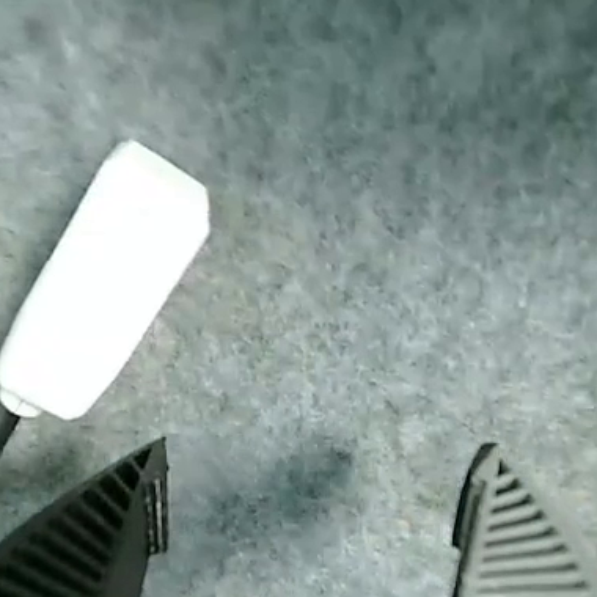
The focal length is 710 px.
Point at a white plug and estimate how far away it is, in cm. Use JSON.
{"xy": [135, 231], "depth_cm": 13.0}
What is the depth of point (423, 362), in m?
0.147
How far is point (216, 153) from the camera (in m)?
0.139
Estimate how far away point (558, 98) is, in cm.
12.9
